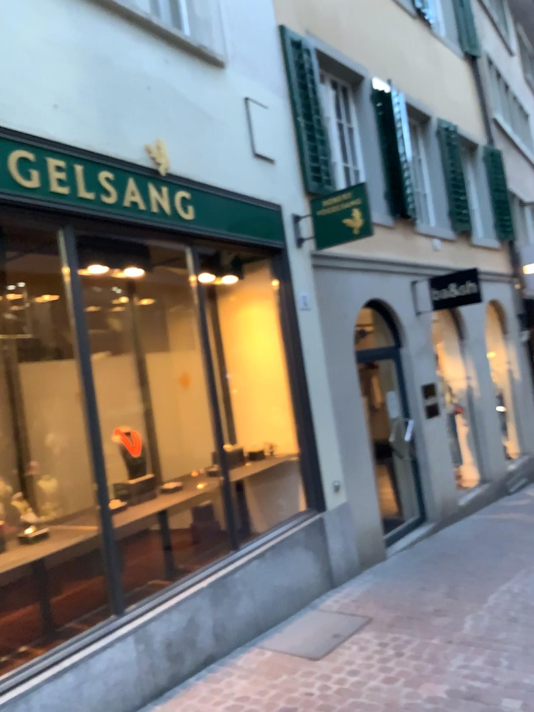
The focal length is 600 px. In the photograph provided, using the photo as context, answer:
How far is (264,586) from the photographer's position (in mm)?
4234

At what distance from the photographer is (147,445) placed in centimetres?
413

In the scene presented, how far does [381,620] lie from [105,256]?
3173 millimetres

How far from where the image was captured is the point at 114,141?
3.66m

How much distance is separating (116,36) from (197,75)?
2.76ft

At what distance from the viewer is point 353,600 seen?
188 inches

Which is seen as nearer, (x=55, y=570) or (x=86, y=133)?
(x=86, y=133)

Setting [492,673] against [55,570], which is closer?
[492,673]

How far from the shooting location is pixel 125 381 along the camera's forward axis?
4328 millimetres

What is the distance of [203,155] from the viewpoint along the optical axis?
4.39m

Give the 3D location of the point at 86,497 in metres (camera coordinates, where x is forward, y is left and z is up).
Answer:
(4.07, 1.22, -1.02)

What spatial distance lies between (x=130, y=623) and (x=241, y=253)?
2800mm

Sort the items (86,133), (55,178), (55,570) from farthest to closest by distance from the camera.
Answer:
(55,570) > (86,133) > (55,178)

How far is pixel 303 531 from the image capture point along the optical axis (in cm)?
480

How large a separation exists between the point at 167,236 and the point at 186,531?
2263 millimetres

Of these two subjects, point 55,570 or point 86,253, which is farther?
point 55,570

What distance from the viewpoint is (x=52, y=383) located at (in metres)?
3.82

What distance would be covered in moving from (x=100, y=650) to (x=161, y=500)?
1.02 metres

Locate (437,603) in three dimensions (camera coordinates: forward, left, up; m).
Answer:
(4.53, -1.30, -1.93)

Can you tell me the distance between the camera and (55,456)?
12.8ft

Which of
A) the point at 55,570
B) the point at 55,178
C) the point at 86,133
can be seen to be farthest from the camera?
the point at 55,570

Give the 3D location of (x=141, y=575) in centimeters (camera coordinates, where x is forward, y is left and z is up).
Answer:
(428, 89, -163)

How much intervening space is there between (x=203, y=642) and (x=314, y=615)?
1.17 meters
